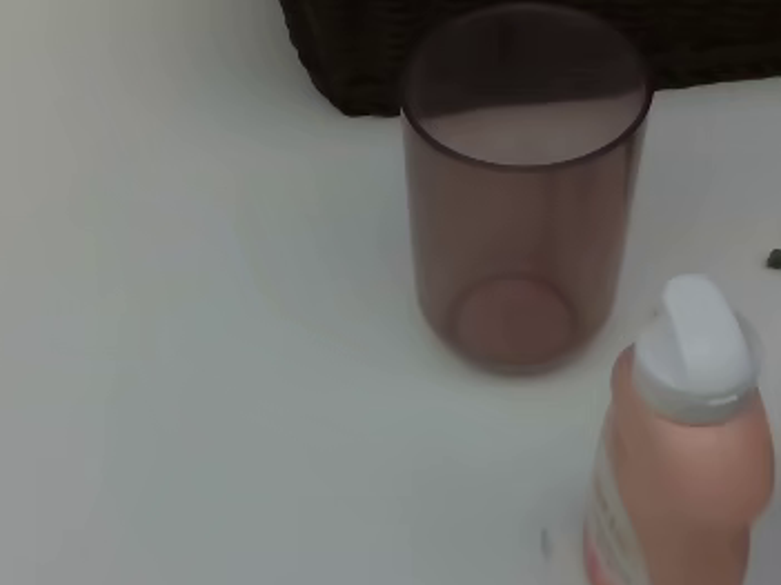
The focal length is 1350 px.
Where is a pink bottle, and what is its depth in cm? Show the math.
Pixel: (677, 479)
Edges: (594, 454), (771, 491)
Apparent size = √((771 − 594)² + (491 − 454)²) = 181 px
True size ≈ 3.7 cm
Distance from the camera = focal length × true size / apparent size = 1350 × 3.7 / 181 = 27.6 cm
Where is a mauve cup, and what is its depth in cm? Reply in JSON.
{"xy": [528, 190], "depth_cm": 29.6}
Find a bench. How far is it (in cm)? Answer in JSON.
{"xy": [61, 445], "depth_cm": 35.1}
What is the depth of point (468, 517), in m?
0.335
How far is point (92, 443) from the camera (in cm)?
35.1
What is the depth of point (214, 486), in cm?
34.2
